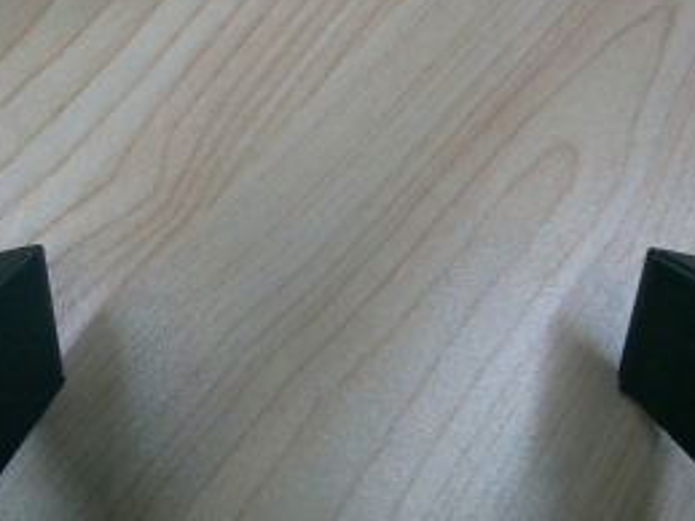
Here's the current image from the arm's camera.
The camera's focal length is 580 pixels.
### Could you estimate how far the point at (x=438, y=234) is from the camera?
109 millimetres

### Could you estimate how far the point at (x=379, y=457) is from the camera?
91 millimetres

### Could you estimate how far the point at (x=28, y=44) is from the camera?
120 millimetres

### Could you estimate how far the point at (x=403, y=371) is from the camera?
97 millimetres

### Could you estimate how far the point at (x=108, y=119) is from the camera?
113 millimetres

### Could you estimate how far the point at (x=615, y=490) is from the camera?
93 millimetres

